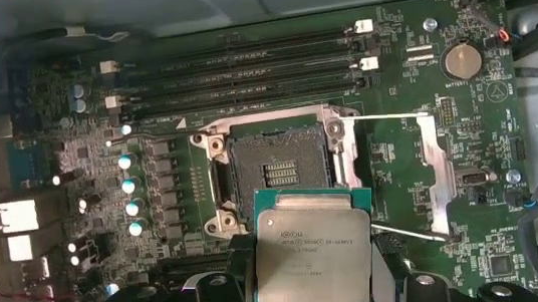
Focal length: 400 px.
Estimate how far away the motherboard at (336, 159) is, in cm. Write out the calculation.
Actual size ≈ 28.2 cm
Edge pixels: (65, 194), (521, 136)
Size in the image = √((521 - 65)² + (194 - 136)²) = 460 px
Depth = focal length × actual size / size in the image = 400 × 28.2 / 460 = 24.5 cm
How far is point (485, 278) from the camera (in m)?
0.236
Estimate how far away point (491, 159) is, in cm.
23.3
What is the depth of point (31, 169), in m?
0.246
